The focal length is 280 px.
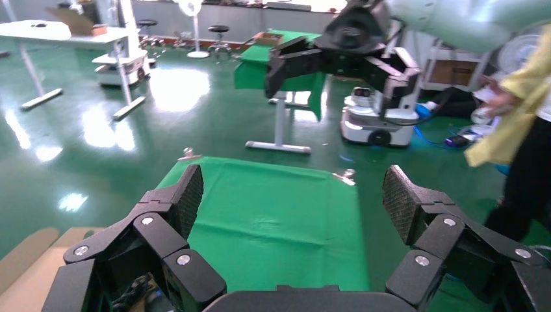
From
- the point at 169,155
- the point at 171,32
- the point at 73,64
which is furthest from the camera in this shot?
the point at 171,32

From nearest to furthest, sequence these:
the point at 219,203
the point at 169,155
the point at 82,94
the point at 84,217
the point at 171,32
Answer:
the point at 219,203, the point at 84,217, the point at 169,155, the point at 82,94, the point at 171,32

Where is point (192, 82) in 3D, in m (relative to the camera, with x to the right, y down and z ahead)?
(-1.078, -0.982, 3.612)

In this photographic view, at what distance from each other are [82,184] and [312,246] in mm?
1839

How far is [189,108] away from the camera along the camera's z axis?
116.46 inches

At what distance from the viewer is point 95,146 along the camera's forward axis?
7.473 feet

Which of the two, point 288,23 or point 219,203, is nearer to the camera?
point 219,203

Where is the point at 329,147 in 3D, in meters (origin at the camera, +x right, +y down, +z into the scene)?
(0.452, -0.100, 2.421)

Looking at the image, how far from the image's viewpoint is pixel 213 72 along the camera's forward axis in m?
4.003

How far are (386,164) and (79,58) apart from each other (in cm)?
463.3

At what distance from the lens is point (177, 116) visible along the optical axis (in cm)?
279.1

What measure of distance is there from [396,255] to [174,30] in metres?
5.418

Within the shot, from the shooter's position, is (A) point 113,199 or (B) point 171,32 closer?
(A) point 113,199

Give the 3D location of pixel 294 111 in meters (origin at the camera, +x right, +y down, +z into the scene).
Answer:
(0.190, -0.512, 3.020)

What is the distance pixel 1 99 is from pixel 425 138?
4.258 metres

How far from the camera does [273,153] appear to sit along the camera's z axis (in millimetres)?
2316

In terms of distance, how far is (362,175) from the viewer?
2107 mm

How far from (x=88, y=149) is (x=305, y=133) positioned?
1815mm

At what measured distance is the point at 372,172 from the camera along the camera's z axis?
2143mm

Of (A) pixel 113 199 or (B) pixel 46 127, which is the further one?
(B) pixel 46 127

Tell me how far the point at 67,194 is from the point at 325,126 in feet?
7.000

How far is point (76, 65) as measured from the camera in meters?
3.930

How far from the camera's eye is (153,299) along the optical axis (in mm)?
535
